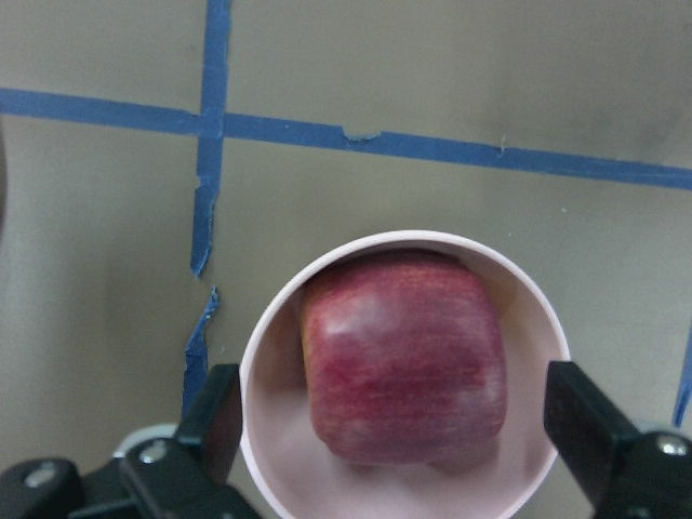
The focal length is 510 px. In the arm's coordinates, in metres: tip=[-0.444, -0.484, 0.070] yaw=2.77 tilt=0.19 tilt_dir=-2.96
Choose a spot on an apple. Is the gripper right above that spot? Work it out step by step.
Apple: pixel (404, 354)
Going straight down, the gripper lands at: (386, 371)
Gap right in the image ≈ 0.006 m
Gap up in the image ≈ 0.006 m
Image right, in the arm's axes = (cos(yaw), sin(yaw)) = (cos(2.77), sin(2.77)) = (-0.932, 0.363)
Image up, in the arm's axes = (-sin(yaw), cos(yaw)) = (-0.363, -0.932)
Move = gap right * image right + gap up * image up = 0.006 * (-0.932, 0.363) + 0.006 * (-0.363, -0.932) = (-0.008, -0.003) m
Target = tip + move = (-0.444, -0.484) + (-0.008, -0.003) = (-0.452, -0.487) m
Length of the move = sqrt((-0.008)^2 + (-0.003)^2) = 0.009 m
Lined up (within 0.02 m)? 0.009 < 0.02, so yes
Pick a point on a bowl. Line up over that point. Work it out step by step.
Bowl: pixel (306, 483)
Going straight down, the gripper lands at: (386, 371)
Gap right in the image ≈ -0.026 m
Gap up in the image ≈ -0.052 m
Image right, in the arm's axes = (cos(yaw), sin(yaw)) = (cos(2.77), sin(2.77)) = (-0.932, 0.363)
Image up, in the arm's axes = (-sin(yaw), cos(yaw)) = (-0.363, -0.932)
Move = gap right * image right + gap up * image up = -0.026 * (-0.932, 0.363) + (-0.052) * (-0.363, -0.932) = (0.043, 0.039) m
Target = tip + move = (-0.444, -0.484) + (0.043, 0.039) = (-0.401, -0.445) m
Length of the move = sqrt(0.043^2 + 0.039^2) = 0.058 m
Lined up before the move (within 0.02 m)? 0.058 >= 0.02, so no
